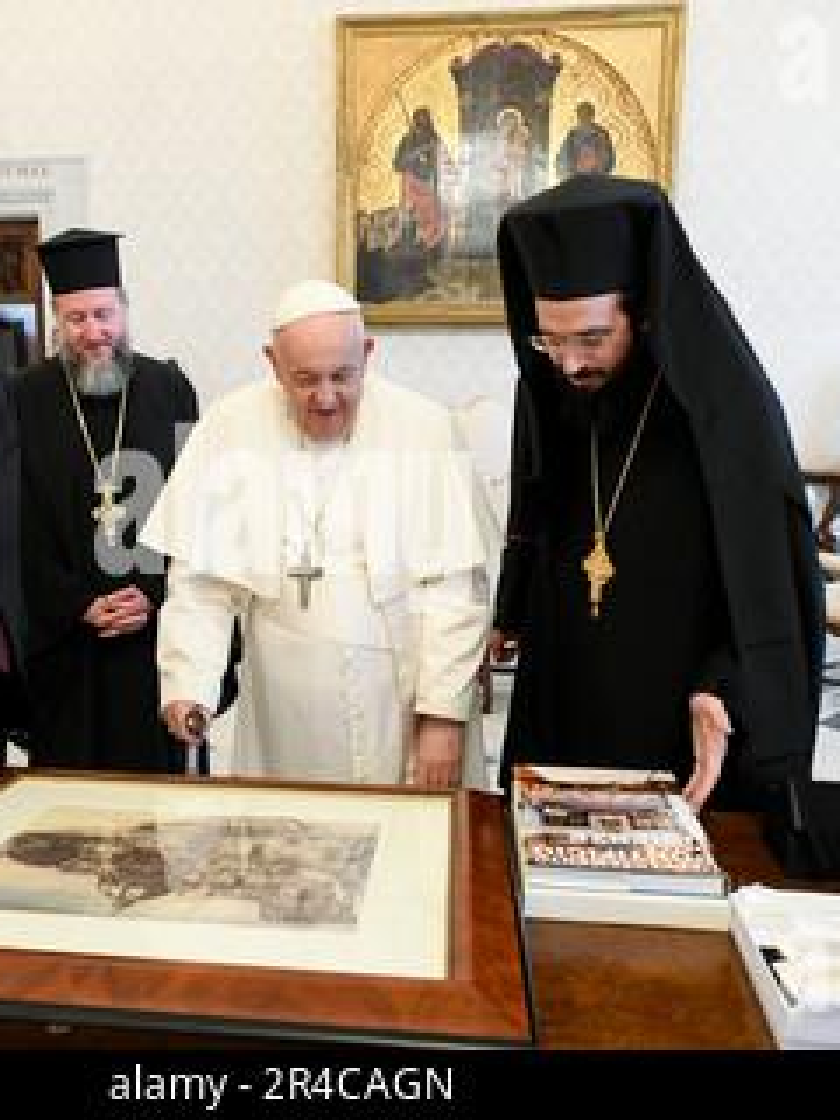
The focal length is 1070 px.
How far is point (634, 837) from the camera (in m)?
1.146
